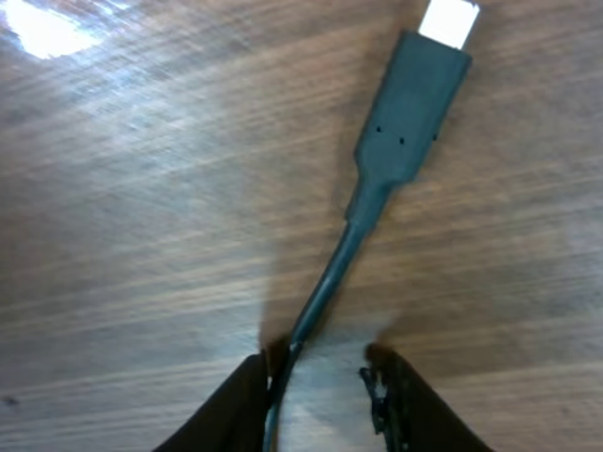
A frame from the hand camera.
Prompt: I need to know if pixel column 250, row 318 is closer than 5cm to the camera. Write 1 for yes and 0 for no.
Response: 0

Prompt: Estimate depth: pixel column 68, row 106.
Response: 8.7cm

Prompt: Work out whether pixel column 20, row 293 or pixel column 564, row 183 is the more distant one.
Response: pixel column 20, row 293

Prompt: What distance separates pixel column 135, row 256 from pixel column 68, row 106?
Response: 3.5cm

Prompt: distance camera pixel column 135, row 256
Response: 9.7cm

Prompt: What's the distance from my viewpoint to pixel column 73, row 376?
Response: 11.5cm

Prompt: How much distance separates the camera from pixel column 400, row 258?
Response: 8.6cm

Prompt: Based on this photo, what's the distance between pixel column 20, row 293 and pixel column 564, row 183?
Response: 12.8cm

